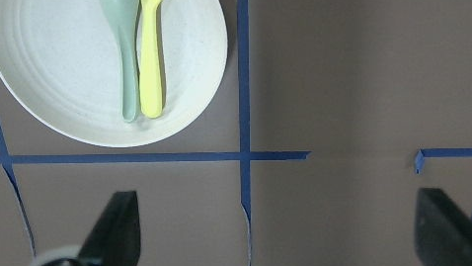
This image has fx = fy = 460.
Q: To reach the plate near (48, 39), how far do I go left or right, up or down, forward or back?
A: left: 0.185 m, up: 0.030 m, forward: 0.247 m
